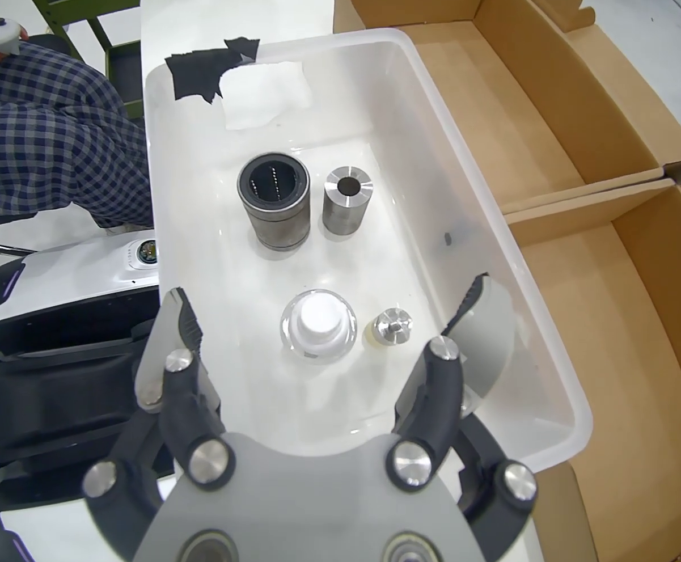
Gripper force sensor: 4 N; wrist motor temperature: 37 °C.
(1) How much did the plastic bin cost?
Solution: The photo can't show what the bin cost.
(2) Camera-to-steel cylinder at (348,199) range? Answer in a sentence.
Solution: Relative to the camera, the steel cylinder at (348,199) sits at a depth of 20.9 cm.
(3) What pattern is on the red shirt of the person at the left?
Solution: The person's visible clothing is not red; it is dark blue and grey with a checked pattern.
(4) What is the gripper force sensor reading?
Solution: The gripper force sensor reads 4 N.
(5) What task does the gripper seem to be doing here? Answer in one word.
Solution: Picking
